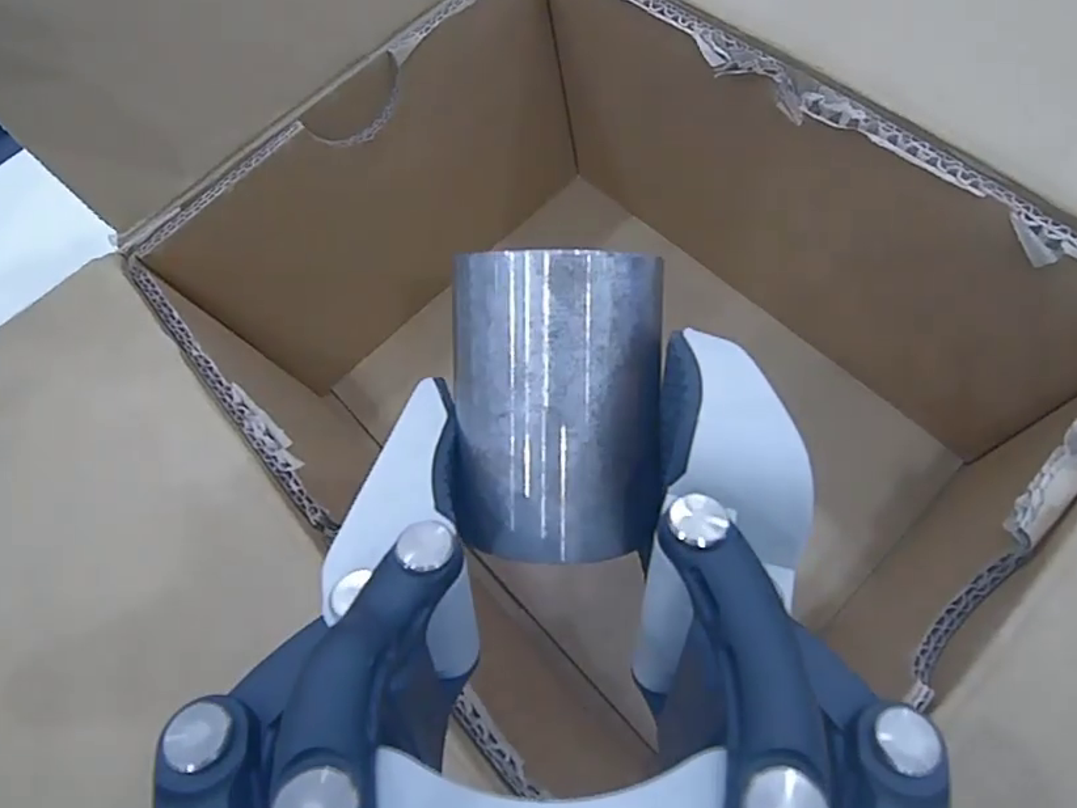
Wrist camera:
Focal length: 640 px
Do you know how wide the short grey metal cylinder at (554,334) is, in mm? The short grey metal cylinder at (554,334) measures 34 mm across.
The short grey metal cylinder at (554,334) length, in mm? Measured along its longest side, the short grey metal cylinder at (554,334) is about 50 mm.
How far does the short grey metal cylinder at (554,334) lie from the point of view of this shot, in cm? The short grey metal cylinder at (554,334) is at a depth of 10.1 cm.
